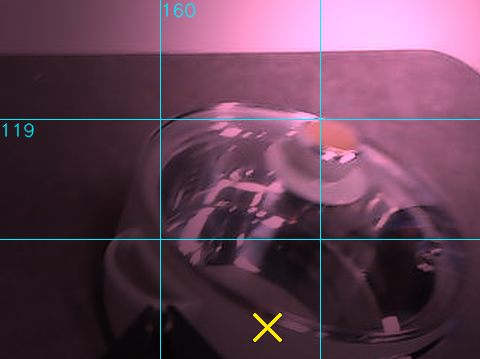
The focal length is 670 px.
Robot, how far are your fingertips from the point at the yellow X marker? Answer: 10.0 inches, roughly.
